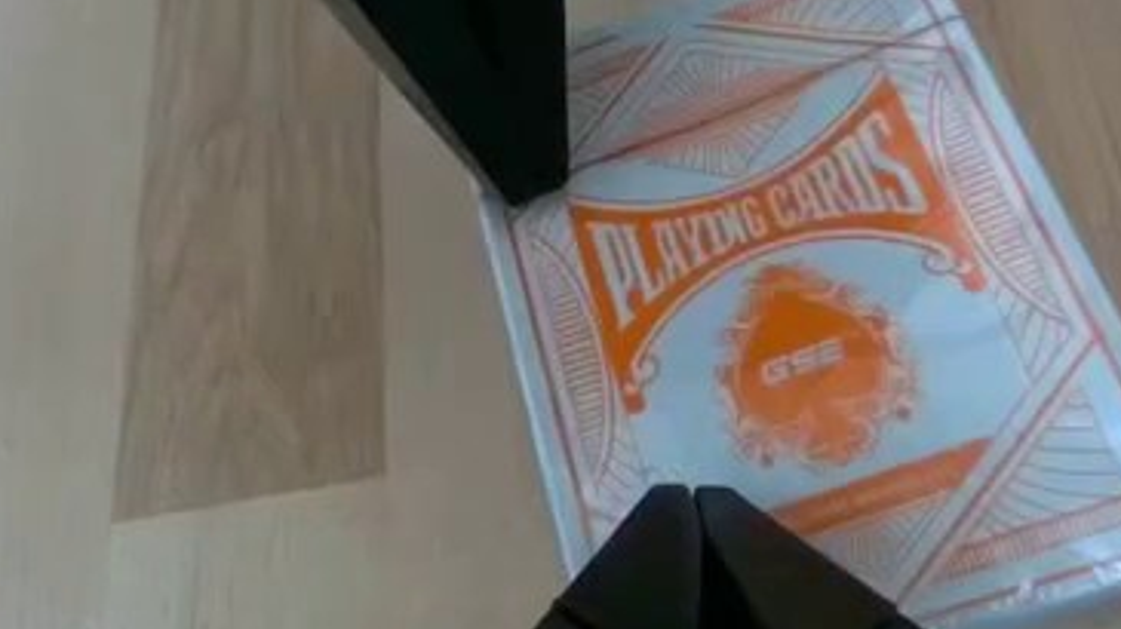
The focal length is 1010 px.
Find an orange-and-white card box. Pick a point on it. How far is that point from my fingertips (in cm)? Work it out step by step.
Where the fingertips would meet: at (700, 525), depth ≈ 10.9 cm
Orange-and-white card box: at (818, 326), depth ≈ 11.6 cm
Forward = object depth - fingertip depth = 11.6 - 10.9 = 0.7 cm
Right of the fingertips ≈ 1.4 cm
Down from the fingertips ≈ -2.2 cm
Straight-line distance = √(forward² + right² + down²) = √(0.7² + 1.4² + (-2.2)²) = 2.7 cm
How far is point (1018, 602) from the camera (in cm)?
10.2
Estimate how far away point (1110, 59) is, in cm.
12.4
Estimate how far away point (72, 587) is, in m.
0.130
